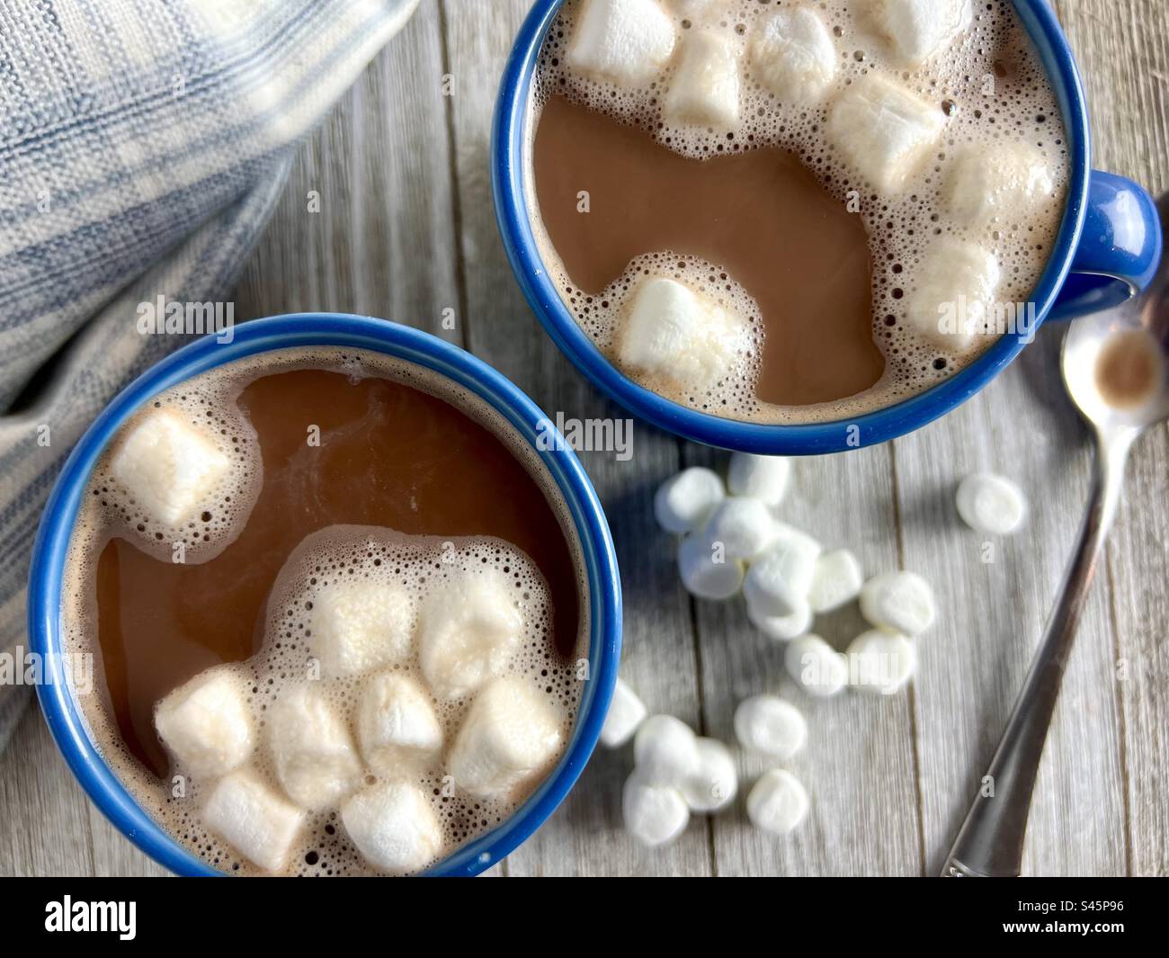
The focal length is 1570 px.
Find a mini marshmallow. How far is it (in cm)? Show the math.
Pixel: (681, 335)
Edges: (627, 316), (741, 355)
Size in pixels = sqrt((741 - 627)^2 + (355 - 316)^2) = 120 px
Physical size ≈ 1.9 cm
Distance = focal length * physical size / size in pixels = 1570 * 1.9 / 120 = 24.9 cm
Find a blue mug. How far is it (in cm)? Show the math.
Pixel: (323, 337)
Edges: (28, 585), (612, 552)
Size in pixels = sqrt((612 - 28)^2 + (585 - 552)^2) = 585 px
Physical size ≈ 9.0 cm
Distance = focal length * physical size / size in pixels = 1570 * 9.0 / 585 = 24.2 cm
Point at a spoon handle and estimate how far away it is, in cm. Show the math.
Pixel: (1037, 693)
Edges: (977, 875), (1125, 429)
Size in pixels = sqrt((1125 - 977)^2 + (875 - 429)^2) = 470 px
Physical size ≈ 8.8 cm
Distance = focal length * physical size / size in pixels = 1570 * 8.8 / 470 = 29.4 cm
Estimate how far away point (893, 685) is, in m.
0.294
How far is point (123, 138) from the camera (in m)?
0.257
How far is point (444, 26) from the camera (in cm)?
29.3
